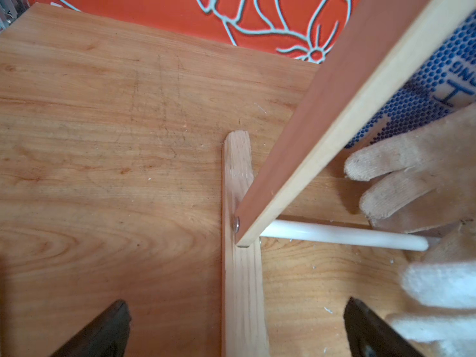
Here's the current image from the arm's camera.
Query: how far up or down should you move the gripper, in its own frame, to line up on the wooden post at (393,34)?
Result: 9.6 cm up
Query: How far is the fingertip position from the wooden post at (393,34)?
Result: 10.5 cm
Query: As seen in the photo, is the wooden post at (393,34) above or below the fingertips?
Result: above
